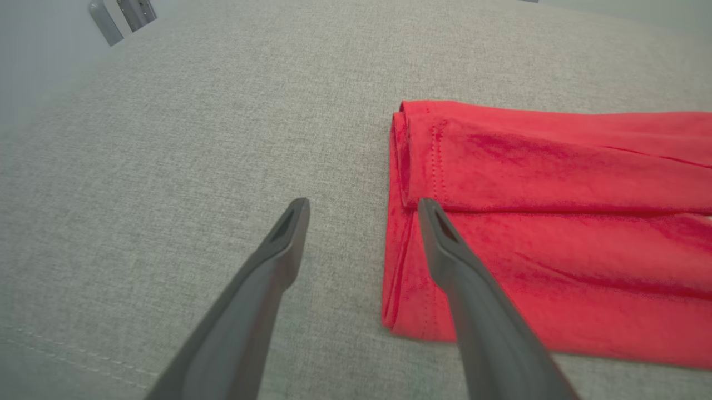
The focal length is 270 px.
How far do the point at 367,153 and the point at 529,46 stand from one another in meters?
0.194

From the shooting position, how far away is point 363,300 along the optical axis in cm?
11.9

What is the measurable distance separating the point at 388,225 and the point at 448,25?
0.225 m

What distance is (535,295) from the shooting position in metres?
0.114

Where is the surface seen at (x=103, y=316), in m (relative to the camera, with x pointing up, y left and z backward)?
(-0.058, 0.115, -0.115)

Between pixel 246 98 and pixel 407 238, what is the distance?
0.144 metres

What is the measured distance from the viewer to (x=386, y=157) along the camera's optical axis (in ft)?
0.512

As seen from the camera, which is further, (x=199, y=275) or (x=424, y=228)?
(x=199, y=275)

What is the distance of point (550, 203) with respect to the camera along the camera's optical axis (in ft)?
0.402

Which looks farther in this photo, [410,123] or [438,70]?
[438,70]

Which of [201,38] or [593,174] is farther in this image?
[201,38]

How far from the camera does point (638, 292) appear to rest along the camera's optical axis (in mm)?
112

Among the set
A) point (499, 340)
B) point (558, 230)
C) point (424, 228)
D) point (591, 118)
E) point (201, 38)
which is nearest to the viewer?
point (499, 340)

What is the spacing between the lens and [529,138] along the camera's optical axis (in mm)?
126

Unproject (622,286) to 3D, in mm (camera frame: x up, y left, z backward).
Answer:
(-43, -115, -112)

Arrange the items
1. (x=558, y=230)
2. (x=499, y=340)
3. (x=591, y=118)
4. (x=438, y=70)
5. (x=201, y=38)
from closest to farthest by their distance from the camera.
(x=499, y=340), (x=558, y=230), (x=591, y=118), (x=438, y=70), (x=201, y=38)

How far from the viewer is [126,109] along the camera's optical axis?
0.590 ft

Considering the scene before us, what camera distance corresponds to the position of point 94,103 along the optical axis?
0.613ft

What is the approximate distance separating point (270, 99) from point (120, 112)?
0.103m

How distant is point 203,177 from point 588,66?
0.976 feet

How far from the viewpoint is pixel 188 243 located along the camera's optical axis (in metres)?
0.130

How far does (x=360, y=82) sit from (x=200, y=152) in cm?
11.6

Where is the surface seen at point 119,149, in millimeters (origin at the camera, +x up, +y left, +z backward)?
(24, 146, -159)
